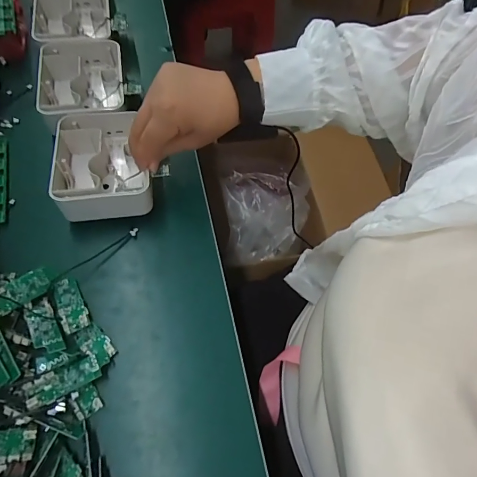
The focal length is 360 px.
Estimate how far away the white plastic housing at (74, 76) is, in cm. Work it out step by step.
Endpoints: (37, 76), (122, 76)
Actual size ≈ 10.9 cm
Size in the image = 122 - 37 = 85 px
Distance = focal length * actual size / size in the image = 360 * 10.9 / 85 = 46.2 cm
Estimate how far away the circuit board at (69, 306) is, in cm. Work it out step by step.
Endpoints: (58, 281), (79, 330)
Actual size ≈ 5.3 cm
Size in the image = sqrt((79 - 58)^2 + (330 - 281)^2) = 53 px
Distance = focal length * actual size / size in the image = 360 * 5.3 / 53 = 36.0 cm
